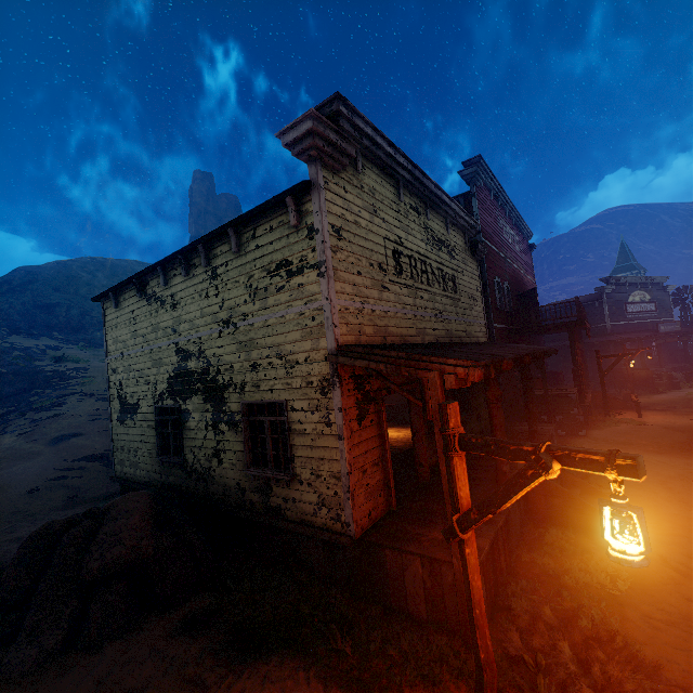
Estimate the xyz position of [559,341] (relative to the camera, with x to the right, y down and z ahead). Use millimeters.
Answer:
(19209, -440, 31281)

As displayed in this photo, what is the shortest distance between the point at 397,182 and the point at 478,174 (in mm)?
9091

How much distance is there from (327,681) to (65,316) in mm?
47506

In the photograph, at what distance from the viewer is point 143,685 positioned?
4.56 metres

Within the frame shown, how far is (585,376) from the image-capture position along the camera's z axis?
67.9ft

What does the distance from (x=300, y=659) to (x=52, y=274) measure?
56088 mm

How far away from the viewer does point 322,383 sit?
243 inches

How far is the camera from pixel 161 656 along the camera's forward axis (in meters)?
5.02

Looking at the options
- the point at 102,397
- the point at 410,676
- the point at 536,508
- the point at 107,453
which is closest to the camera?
the point at 410,676

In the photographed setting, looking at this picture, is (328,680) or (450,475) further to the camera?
(328,680)

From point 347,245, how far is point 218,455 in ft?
18.4

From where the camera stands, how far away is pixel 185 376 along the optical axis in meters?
8.92

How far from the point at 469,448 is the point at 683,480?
387 inches

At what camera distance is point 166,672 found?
474 centimetres

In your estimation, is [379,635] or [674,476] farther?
[674,476]

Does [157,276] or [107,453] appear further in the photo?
[107,453]

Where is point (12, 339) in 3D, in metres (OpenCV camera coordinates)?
(-30.34, -0.64, 31.47)

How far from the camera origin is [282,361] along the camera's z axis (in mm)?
6789

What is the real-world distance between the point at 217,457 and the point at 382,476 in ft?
13.1

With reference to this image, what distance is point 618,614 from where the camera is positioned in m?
4.88

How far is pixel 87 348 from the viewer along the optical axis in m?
33.7

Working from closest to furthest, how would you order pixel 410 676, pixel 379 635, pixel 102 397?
pixel 410 676
pixel 379 635
pixel 102 397

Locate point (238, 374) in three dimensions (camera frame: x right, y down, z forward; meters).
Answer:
(-2.36, 0.60, 7.58)
